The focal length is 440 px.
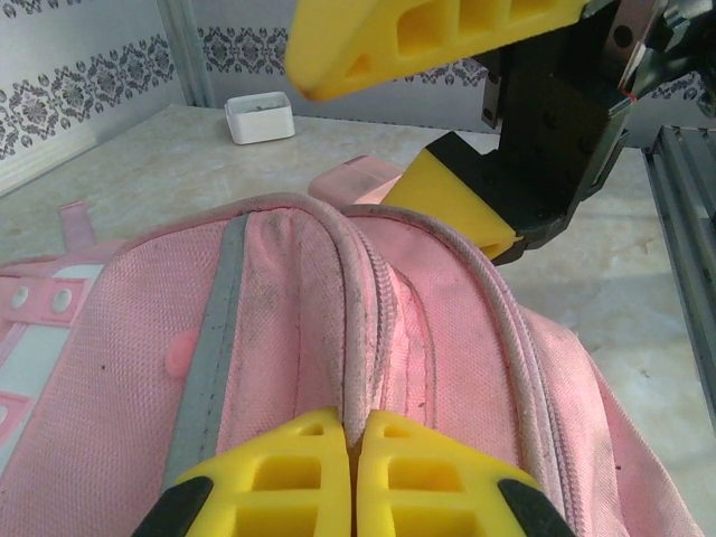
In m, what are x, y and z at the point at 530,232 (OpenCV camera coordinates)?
(0.070, -0.015, 0.170)

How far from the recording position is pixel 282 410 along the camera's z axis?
0.113m

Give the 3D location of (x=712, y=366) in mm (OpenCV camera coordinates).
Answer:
(238, 62, 287)

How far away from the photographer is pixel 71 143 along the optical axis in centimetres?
60.0

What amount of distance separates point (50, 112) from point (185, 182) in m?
0.223

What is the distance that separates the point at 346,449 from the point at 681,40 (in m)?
0.150

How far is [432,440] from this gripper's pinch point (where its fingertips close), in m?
0.022

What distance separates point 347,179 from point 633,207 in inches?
11.23

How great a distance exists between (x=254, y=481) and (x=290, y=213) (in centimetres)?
8.5

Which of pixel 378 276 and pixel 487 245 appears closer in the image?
pixel 378 276

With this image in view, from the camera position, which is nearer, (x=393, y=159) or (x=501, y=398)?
(x=501, y=398)

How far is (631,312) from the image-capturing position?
325 millimetres

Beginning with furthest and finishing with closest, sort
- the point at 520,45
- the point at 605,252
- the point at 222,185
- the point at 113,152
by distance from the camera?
the point at 113,152 > the point at 222,185 > the point at 605,252 > the point at 520,45

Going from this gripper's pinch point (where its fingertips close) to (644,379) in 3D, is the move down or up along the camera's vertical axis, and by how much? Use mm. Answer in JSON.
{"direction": "down", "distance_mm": 35}

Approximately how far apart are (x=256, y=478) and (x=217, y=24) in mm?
797

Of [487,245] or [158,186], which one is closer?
[487,245]

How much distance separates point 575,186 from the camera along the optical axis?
156 mm

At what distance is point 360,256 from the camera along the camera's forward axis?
106 millimetres

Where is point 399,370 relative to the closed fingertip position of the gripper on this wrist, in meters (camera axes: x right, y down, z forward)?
(0.011, -0.011, 0.009)

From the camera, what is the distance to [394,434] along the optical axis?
81 millimetres

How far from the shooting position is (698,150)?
510 millimetres

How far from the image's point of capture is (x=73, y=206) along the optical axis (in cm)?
49.6

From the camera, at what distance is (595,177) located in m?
0.157

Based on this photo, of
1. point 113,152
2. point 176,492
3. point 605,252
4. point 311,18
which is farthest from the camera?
point 113,152

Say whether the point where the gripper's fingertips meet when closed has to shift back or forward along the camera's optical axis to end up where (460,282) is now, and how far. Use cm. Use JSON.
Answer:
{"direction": "forward", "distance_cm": 3.1}

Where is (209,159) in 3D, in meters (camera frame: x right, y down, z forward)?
(-0.183, -0.146, 0.569)

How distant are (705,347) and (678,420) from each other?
0.244 ft
